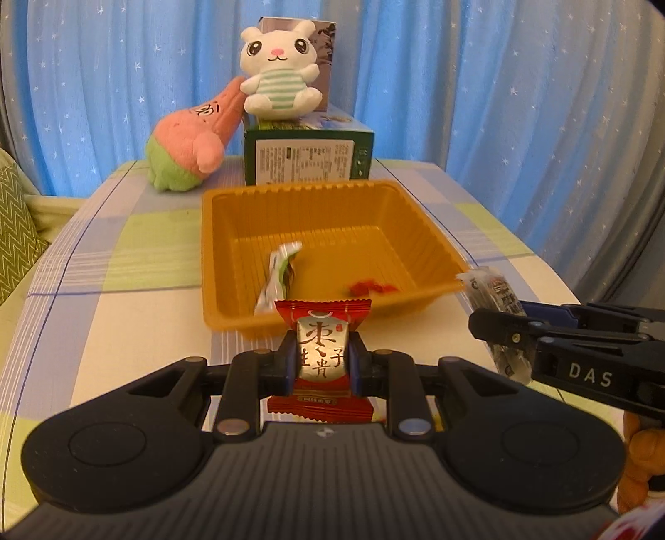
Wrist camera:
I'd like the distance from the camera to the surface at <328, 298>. Around 0.35 metres
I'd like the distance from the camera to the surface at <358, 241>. Around 0.43 metres
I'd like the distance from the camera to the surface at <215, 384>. Around 0.09 metres
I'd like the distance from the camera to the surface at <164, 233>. Around 0.41 metres
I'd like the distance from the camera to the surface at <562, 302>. Around 0.38 metres
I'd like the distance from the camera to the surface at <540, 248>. Around 0.97 metres
